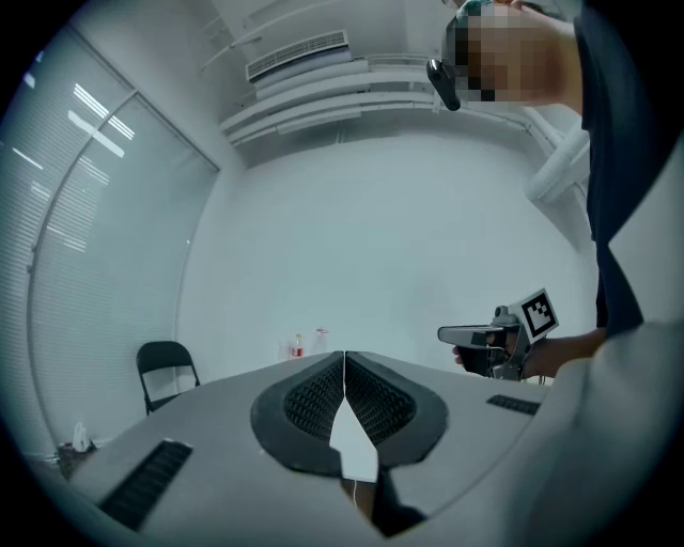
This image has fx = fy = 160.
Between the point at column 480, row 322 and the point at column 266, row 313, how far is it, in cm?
133.5 centimeters
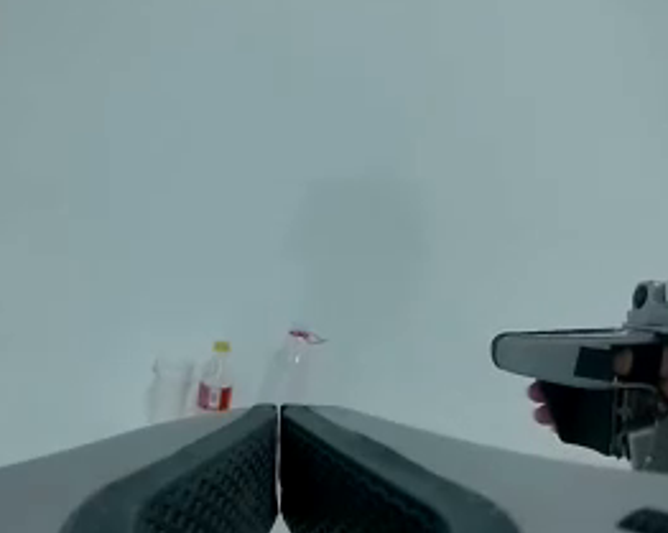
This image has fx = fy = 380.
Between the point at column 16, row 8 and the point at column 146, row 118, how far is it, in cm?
64.3 centimeters
